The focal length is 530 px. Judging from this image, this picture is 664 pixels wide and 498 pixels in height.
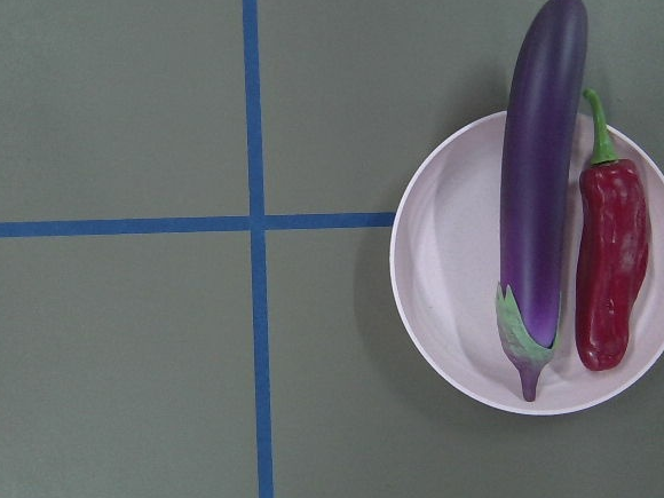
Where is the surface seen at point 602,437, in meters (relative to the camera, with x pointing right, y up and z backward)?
(0.191, -0.134, -0.375)

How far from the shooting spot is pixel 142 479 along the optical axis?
14.17 inches

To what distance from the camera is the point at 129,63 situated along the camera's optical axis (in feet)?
1.189

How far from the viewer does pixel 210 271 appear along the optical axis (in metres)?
0.364

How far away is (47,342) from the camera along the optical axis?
358 millimetres

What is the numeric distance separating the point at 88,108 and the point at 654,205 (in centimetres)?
39.2

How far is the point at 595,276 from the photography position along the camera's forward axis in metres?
0.348

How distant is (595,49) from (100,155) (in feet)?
1.167

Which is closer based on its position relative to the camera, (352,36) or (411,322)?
(411,322)

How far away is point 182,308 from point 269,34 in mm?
198

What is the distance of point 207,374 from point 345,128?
0.194 meters

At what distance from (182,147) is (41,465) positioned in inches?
9.22

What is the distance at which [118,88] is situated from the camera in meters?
0.362

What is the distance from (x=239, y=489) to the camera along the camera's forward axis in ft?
1.190

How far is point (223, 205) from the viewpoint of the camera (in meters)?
0.364

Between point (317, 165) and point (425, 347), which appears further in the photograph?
point (317, 165)

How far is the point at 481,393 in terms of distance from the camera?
345 mm

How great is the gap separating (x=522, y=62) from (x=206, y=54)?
0.679 feet

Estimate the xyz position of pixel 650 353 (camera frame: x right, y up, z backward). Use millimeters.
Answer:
(213, -70, -354)

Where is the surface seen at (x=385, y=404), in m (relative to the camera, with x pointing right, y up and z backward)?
(0.037, -0.108, -0.368)
